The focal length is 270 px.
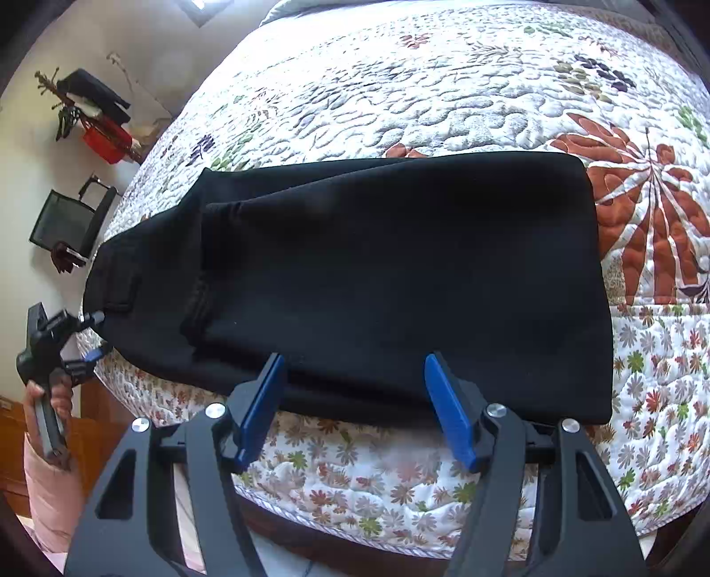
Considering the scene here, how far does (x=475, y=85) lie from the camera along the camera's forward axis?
0.177 m

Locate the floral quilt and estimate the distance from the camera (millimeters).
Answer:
[443, 89], 189 millimeters

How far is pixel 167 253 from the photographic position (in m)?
0.239

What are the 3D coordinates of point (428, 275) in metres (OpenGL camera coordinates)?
(0.036, 0.008, -0.134)

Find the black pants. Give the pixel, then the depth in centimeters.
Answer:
(390, 274), 14.1 centimeters

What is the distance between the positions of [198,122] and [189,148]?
0.141 m

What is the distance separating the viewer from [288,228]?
167 millimetres

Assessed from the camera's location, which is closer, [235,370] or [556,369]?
[556,369]

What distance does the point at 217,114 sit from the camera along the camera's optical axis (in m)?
0.417

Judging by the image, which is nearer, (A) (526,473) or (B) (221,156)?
(A) (526,473)

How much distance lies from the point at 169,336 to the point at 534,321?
0.911ft

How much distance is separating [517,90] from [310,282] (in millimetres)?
238

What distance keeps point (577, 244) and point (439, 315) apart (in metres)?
0.084

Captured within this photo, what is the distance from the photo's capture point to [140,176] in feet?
1.694

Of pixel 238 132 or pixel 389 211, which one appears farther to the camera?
pixel 238 132

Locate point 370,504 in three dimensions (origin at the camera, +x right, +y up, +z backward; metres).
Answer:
(0.008, -0.117, -0.116)

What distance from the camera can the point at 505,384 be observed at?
0.105 m

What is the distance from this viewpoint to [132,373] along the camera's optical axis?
0.234 m

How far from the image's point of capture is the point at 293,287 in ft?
0.536
